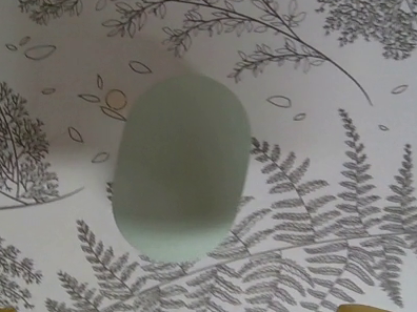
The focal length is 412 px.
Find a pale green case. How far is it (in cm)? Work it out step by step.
Position in the image: (182, 167)
Endpoints: (118, 153), (245, 181)
Size in pixels = sqrt((245 - 118)**2 + (181 - 153)**2) = 130 px
Actual size ~ 4.0 cm
Depth = focal length * actual size / size in pixels = 412 * 4.0 / 130 = 12.7 cm
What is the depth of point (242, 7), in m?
0.145
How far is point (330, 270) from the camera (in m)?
0.154
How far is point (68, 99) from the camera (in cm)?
14.8
